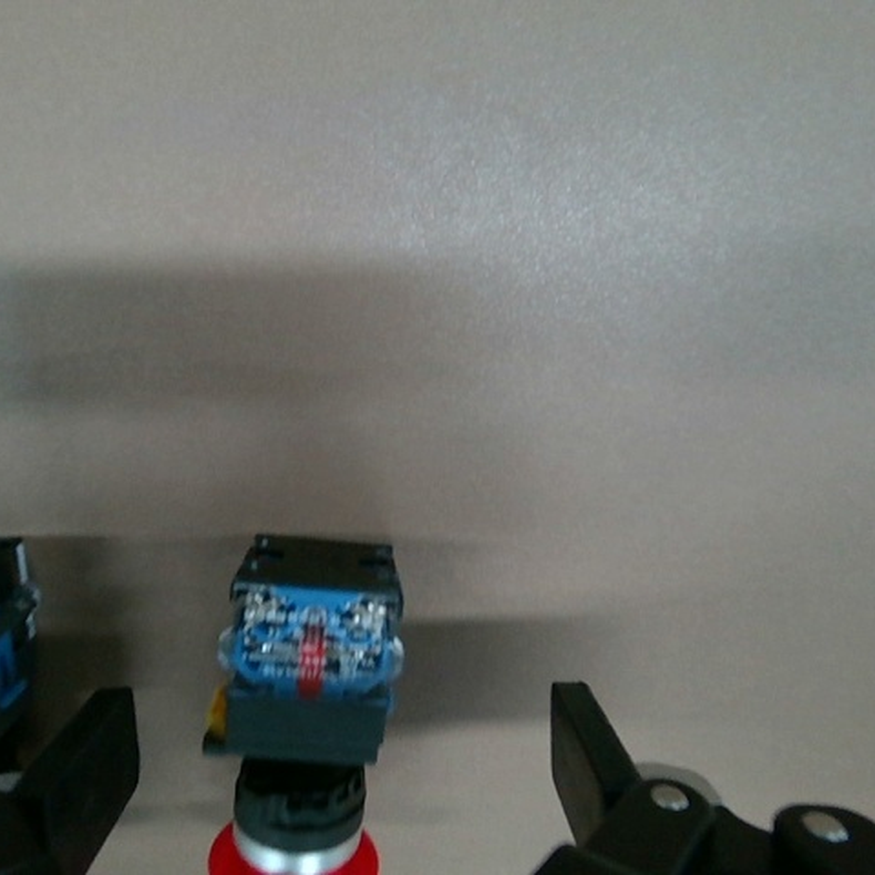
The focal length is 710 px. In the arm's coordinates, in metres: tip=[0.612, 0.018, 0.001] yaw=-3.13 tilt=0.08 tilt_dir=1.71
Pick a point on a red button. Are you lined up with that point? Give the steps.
Red button: pixel (310, 638)
Spot straight below the gripper: (344, 697)
Offset right in the image ~ -0.006 m
Offset up in the image ~ 0.023 m
Image right, in the arm's axes = (cos(yaw), sin(yaw)) = (cos(-3.13), sin(-3.13)) = (-1.000, -0.012)
Image up, in the arm's axes = (-sin(yaw), cos(yaw)) = (0.012, -1.000)
Move = offset right * image right + offset up * image up = -0.006 * (-1.000, -0.012) + 0.023 * (0.012, -1.000) = (0.006, -0.023) m
New position = tip + move = (0.612, 0.018) + (0.006, -0.023) = (0.618, -0.005) m
Distance to move = sqrt(0.006**2 + (-0.023)**2) = 0.024 m
Lined up (within 0.02 m)? 0.024 >= 0.02, so no
